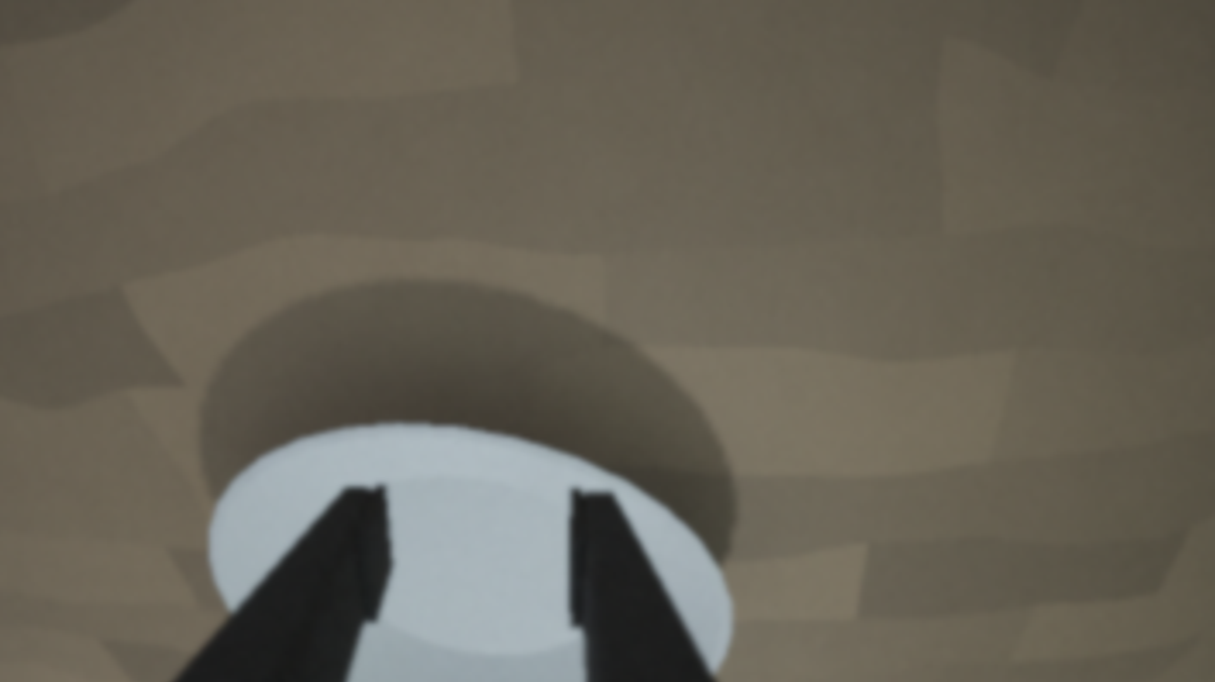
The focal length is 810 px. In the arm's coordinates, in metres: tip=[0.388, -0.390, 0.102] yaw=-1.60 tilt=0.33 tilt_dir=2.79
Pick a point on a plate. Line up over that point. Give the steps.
Plate: pixel (462, 573)
Where the gripper would land: (528, 306)
Gap right in the image: about -0.019 m
Gap up in the image: about -0.093 m
Image right, in the arm's axes = (cos(yaw), sin(yaw)) = (cos(-1.60), sin(-1.60)) = (-0.029, -1.000)
Image up, in the arm's axes = (-sin(yaw), cos(yaw)) = (1.000, -0.029)
Move = gap right * image right + gap up * image up = -0.019 * (-0.029, -1.000) + (-0.093) * (1.000, -0.029) = (-0.092, 0.022) m
Goal = tip + move = (0.388, -0.390) + (-0.092, 0.022) = (0.296, -0.368) m
Distance to move = sqrt((-0.092)^2 + 0.022^2) = 0.095 m
Lined up to begin with (within 0.02 m)? 0.095 >= 0.02, so no
